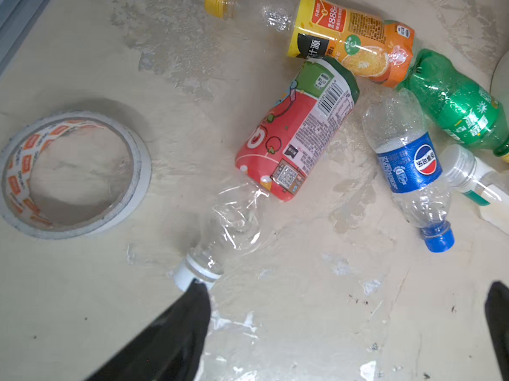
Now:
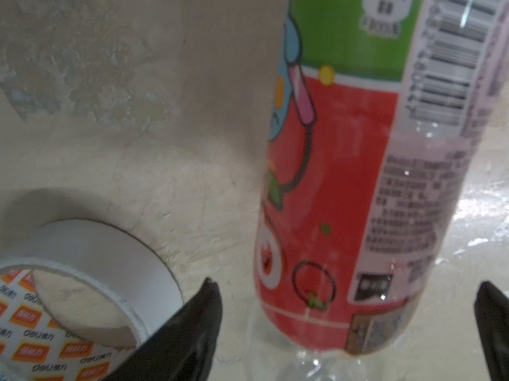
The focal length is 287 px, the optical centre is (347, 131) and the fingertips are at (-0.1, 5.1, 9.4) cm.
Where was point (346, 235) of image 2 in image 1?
[291, 130]
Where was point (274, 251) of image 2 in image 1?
[262, 135]
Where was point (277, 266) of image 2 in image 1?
[261, 139]
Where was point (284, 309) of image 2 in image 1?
[257, 153]
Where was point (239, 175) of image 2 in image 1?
[227, 139]
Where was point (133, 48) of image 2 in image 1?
[215, 71]
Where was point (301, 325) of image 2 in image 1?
[261, 159]
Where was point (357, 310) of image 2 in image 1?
[283, 158]
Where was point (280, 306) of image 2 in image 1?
[255, 153]
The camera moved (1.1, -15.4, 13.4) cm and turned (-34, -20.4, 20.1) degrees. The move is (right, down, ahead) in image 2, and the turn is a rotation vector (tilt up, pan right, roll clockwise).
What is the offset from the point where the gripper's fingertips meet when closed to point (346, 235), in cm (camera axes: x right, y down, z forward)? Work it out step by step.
Same point in image 1: (291, 130)
Lens distortion: small
With the camera's turn undone = (291, 130) rotated by (34, 20.4, -20.1) degrees = (363, -56)
Parallax in y = -56 - 235 = -291 px
Pixels from centre = -56 - 131 = -187 px
Depth = (focal length * move down - pixels from centre * move ahead) / parallax = (287 * (-15.4) - (-187) * 13.4) / (-291) = (-4419.8 - (-2505.8)) / (-291) = -1914 / (-291) = 6.6 cm
Right of the camera ≈ 0.0 cm
Down from the camera ≈ 2.2 cm
From the fingertips = (right, down, depth) - fingertips = (0.0, 2.2, 6.6) - (-0.1, 5.1, 9.4) = (0.1, -2.9, -2.8) cm
Is that point where the fingertips would close? no
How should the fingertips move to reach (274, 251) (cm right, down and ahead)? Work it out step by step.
Same point in image 1: (262, 135)
Lens distortion: small
With the camera's turn undone = (262, 135) rotated by (34, 20.4, -20.1) degrees = (337, -34)
Parallax in y = -34 - 251 = -285 px
Pixels from centre = -34 - 131 = -165 px
Depth = (focal length * move down - pixels from centre * move ahead) / parallax = (287 * (-15.4) - (-165) * 13.4) / (-285) = (-4419.8 - (-2211)) / (-285) = -2208.8 / (-285) = 7.8 cm
Right of the camera = (x - centre x) * depth / focal length = (274 - 347) * 7.8 / 287 = -2.0 cm
Down from the camera = (y - centre y) * depth / focal length = (251 - 131) * 7.8 / 287 = 3.3 cm
From the fingertips = (right, down, depth) - fingertips = (-2.0, 3.3, 7.8) - (-0.1, 5.1, 9.4) = (-1.9, -1.8, -1.6) cm
Is that point where the fingertips would close? no
